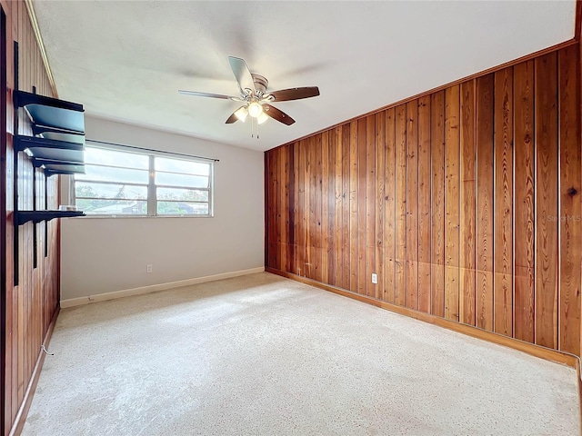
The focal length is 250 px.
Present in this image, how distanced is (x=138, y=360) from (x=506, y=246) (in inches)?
130

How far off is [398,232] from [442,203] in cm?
59

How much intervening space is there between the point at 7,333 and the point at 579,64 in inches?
156

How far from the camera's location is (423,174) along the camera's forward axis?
9.19 ft

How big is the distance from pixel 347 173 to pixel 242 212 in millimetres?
2242

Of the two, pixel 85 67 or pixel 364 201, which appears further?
pixel 364 201

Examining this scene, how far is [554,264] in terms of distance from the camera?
2.02 m

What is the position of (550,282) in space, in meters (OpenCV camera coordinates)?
(2.12, 0.52, 2.04)

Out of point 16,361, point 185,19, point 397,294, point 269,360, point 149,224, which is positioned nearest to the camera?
point 16,361

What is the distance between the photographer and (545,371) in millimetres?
1881

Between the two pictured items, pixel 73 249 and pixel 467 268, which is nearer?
pixel 467 268

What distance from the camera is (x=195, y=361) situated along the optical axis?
201 centimetres

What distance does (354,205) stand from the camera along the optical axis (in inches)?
140

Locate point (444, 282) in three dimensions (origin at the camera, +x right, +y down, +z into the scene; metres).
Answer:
(1.62, 0.68, 2.65)

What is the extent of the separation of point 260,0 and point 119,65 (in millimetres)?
1500

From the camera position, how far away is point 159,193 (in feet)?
13.1

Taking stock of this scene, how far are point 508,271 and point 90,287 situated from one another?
479cm

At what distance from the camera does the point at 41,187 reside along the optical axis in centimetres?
200

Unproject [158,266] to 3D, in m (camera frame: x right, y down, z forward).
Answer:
(-2.07, 0.76, 3.92)

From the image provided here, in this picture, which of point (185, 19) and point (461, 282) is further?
point (461, 282)

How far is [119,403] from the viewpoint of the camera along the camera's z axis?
1.57 m

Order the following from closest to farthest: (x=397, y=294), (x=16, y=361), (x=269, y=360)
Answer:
(x=16, y=361)
(x=269, y=360)
(x=397, y=294)

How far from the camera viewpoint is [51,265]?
263 centimetres
